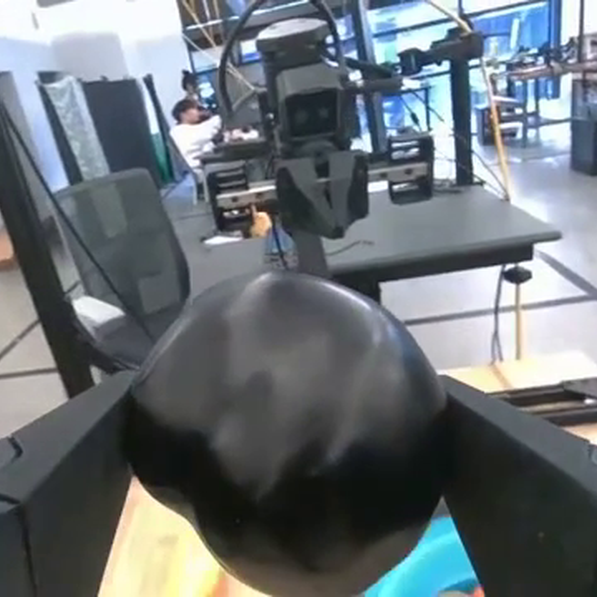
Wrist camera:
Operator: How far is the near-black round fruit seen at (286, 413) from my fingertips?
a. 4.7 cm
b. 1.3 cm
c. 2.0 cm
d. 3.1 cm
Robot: d.
